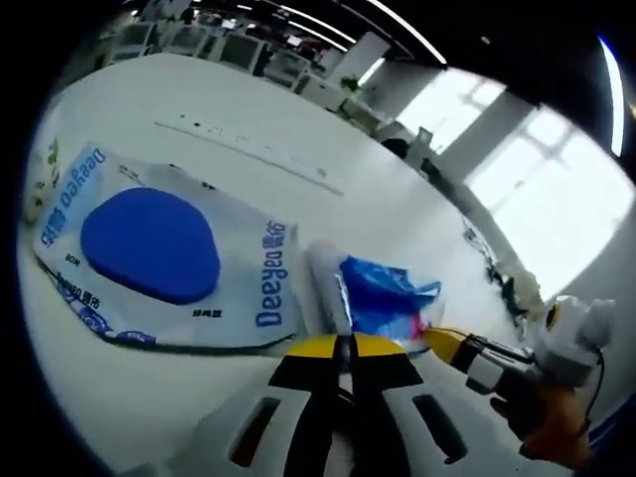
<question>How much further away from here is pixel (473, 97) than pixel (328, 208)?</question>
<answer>~197.9 cm</answer>
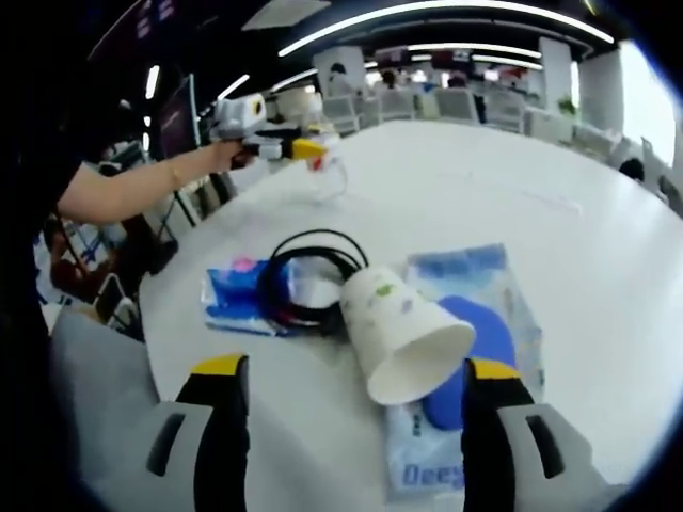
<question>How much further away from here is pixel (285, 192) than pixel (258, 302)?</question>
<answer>~23.8 cm</answer>
